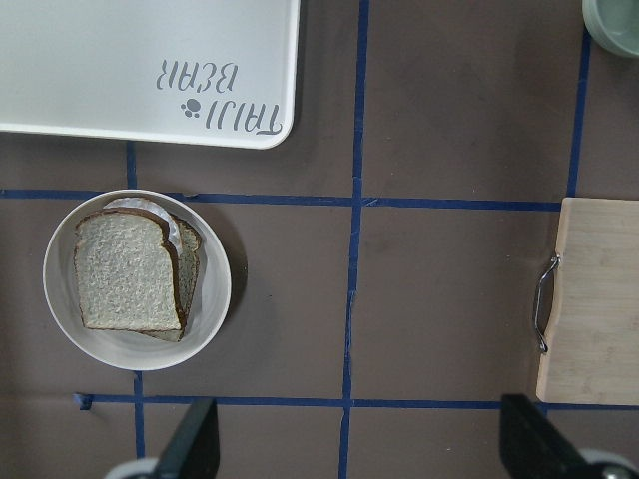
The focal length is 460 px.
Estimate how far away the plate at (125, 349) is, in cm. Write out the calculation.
Real span ≈ 19.7 cm
Edges: (43, 279), (230, 279)
Apparent span = 230 - 43 = 187 px
Distance = focal length * real span / apparent span = 460 * 19.7 / 187 = 48.5 cm
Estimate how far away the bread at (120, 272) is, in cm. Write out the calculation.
Real span ≈ 10.5 cm
Edges: (77, 278), (178, 266)
Apparent span = sqrt((178 - 77)^2 + (278 - 266)^2) = 102 px
Distance = focal length * real span / apparent span = 460 * 10.5 / 102 = 47.4 cm
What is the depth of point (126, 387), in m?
0.54
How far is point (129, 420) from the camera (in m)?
0.55
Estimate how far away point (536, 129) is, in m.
0.50
